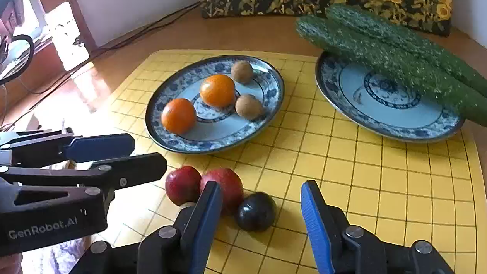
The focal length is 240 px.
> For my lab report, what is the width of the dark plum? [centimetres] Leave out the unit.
2.6
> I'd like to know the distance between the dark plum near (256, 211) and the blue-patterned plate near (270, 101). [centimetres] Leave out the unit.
11.9
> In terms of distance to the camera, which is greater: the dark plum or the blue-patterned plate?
blue-patterned plate
